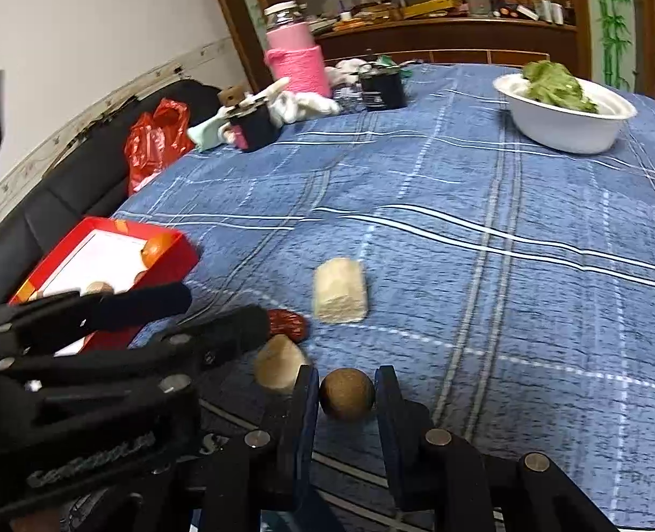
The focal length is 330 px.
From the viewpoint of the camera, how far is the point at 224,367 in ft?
0.553

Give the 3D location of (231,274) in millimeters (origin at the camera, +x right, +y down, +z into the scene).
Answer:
(-67, 6, 224)

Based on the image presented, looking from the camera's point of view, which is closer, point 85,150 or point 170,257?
point 170,257

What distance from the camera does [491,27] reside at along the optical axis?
0.753 meters

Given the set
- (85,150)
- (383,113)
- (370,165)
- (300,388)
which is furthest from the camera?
(85,150)

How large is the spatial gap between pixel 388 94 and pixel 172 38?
61.61 inches

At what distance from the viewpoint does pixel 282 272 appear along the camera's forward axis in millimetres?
210

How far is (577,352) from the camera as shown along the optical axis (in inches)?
4.63

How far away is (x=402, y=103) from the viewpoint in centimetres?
38.8

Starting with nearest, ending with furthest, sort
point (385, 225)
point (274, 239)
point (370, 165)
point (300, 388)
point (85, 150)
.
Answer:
1. point (300, 388)
2. point (385, 225)
3. point (274, 239)
4. point (370, 165)
5. point (85, 150)

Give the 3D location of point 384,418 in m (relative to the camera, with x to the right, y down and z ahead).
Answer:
(0.016, 0.044, 0.087)

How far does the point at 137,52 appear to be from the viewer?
45.14 inches

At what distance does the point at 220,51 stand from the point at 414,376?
76.87 inches

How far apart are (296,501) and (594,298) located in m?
0.169

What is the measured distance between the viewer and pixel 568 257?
158 millimetres

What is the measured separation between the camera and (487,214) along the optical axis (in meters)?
0.199

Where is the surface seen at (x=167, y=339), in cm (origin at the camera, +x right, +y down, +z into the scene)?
(-5.0, 2.2, 9.4)

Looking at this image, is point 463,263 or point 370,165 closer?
point 463,263

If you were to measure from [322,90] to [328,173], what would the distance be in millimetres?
268

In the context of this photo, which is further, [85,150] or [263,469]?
[85,150]

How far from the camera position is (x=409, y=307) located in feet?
0.545

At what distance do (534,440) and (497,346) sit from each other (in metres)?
0.048

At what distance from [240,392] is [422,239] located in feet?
0.448
